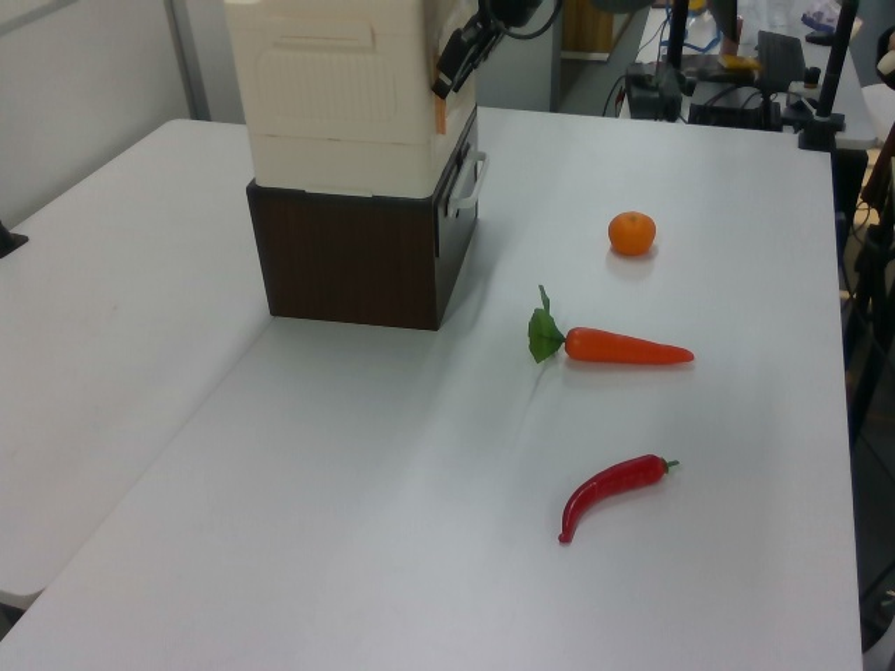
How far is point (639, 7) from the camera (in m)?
0.838
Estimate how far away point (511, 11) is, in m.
0.964
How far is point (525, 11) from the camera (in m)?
0.968
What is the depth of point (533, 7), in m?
0.972
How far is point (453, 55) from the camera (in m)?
0.988
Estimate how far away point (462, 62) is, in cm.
99.0
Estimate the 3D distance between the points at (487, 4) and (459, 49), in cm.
5.8
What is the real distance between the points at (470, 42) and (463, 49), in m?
0.012
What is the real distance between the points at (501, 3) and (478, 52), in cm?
6.8
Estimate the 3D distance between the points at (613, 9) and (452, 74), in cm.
22.6
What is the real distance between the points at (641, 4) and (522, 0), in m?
0.169
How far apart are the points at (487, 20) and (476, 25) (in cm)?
1.5
